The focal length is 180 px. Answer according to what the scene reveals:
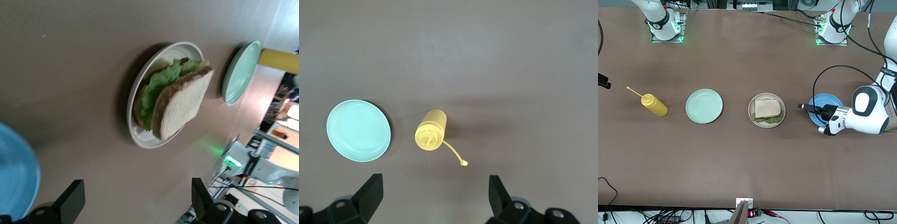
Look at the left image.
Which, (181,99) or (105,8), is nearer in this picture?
(105,8)

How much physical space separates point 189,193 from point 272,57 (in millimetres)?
644

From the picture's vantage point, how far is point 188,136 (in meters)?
0.519

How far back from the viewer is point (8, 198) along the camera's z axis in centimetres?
20.0

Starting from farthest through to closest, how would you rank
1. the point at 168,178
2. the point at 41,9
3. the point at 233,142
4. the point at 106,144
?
1. the point at 233,142
2. the point at 168,178
3. the point at 106,144
4. the point at 41,9

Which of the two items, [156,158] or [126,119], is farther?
[156,158]

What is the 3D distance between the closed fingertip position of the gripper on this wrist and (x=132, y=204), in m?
0.327

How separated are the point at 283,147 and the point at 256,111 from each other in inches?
19.92

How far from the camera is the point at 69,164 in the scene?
25.5 centimetres

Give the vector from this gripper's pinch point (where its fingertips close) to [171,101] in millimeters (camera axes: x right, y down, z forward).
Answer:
(38, -79, 82)

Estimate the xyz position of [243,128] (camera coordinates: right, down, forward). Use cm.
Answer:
(54.4, 8.9, 106.4)

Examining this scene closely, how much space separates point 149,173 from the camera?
0.443m

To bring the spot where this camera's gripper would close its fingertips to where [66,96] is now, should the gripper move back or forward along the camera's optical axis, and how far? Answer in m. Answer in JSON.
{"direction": "forward", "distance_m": 0.047}

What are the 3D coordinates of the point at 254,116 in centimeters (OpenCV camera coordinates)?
(66.5, 1.5, 115.7)

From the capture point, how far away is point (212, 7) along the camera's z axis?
0.340 metres

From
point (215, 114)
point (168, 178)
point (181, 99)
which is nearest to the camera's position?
point (181, 99)

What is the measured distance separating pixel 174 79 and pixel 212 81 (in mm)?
245

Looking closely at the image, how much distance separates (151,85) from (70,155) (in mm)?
150

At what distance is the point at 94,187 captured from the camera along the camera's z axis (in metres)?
0.316

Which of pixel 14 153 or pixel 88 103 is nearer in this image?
pixel 14 153

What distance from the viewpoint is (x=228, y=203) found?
10.8 centimetres

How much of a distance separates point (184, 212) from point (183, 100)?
0.819 metres

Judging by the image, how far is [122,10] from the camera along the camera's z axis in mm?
215

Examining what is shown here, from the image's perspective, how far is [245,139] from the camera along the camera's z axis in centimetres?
128.5

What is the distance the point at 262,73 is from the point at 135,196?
0.774 meters

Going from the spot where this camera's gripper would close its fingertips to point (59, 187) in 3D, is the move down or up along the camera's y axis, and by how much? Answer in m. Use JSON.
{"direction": "down", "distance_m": 0.044}

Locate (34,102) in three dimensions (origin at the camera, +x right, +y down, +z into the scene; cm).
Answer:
(-12.2, -1.3, 18.8)
